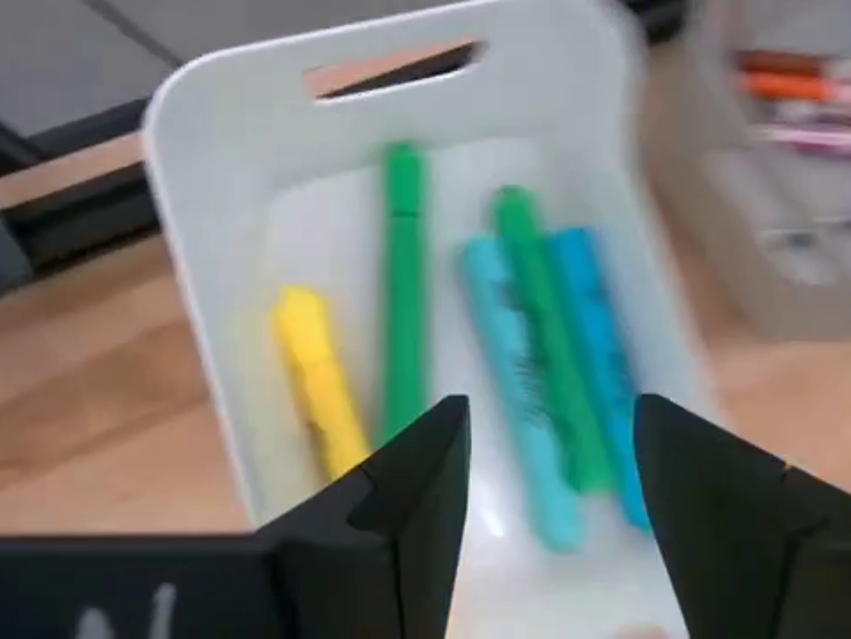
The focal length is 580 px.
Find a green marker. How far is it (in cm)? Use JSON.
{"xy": [513, 206], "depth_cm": 21.9}
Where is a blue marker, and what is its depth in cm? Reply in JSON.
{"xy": [486, 274], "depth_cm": 21.2}
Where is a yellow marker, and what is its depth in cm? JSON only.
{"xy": [300, 309], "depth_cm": 20.3}
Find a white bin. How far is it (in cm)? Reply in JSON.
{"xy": [265, 153], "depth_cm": 18.4}
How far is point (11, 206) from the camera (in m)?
0.19
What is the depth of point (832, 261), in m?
0.18
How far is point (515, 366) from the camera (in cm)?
20.9
